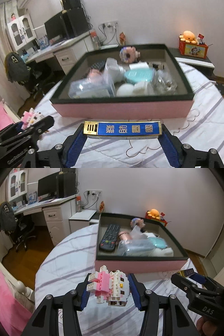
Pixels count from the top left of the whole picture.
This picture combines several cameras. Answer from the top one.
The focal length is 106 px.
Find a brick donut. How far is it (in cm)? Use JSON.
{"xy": [129, 54], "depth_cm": 31.2}
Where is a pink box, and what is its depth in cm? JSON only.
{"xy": [123, 109], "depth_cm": 17.3}
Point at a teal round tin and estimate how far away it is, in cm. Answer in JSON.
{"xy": [139, 74], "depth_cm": 22.3}
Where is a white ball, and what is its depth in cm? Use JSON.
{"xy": [125, 90], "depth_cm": 19.1}
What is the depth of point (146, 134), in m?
0.092
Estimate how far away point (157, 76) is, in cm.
23.9
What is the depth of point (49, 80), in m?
1.904
